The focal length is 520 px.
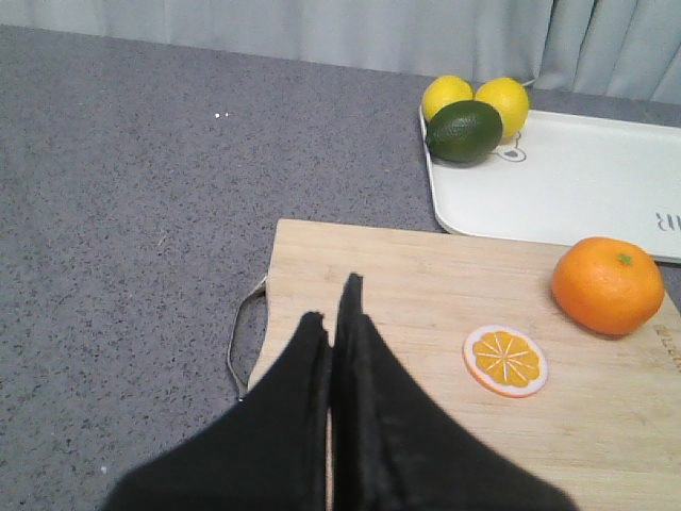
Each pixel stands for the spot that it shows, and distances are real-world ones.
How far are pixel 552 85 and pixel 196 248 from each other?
58.5cm

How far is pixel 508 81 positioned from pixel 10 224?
514mm

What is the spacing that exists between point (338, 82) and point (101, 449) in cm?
52.3

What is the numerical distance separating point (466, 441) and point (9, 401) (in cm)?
33.5

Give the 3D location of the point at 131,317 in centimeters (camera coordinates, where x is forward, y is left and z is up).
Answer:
(37.0, 14.8, -6.1)

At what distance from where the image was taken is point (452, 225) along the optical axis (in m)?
0.485

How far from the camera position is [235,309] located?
15.19 inches

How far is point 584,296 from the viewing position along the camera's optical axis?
37.4cm

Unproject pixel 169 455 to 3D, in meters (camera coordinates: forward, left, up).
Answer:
(0.061, 0.020, -0.026)

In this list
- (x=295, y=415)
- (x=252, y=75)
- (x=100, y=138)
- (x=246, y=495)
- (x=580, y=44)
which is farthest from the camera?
(x=580, y=44)

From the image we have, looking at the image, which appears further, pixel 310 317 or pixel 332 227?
pixel 332 227

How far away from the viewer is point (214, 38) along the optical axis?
0.700 meters

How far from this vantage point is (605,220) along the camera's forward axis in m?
0.522

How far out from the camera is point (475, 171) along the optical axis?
56.3 cm

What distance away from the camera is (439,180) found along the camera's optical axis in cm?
54.2

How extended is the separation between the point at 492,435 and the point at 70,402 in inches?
10.10

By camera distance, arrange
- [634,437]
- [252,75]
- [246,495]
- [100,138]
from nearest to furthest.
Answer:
1. [246,495]
2. [634,437]
3. [100,138]
4. [252,75]

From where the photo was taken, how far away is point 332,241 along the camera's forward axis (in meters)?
0.431

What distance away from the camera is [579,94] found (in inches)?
30.17

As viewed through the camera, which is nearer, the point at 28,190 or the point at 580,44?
the point at 28,190

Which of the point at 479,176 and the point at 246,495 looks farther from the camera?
the point at 479,176

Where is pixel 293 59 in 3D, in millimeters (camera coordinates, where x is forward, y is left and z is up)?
(722, 67, 238)

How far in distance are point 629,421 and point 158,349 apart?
0.312 meters
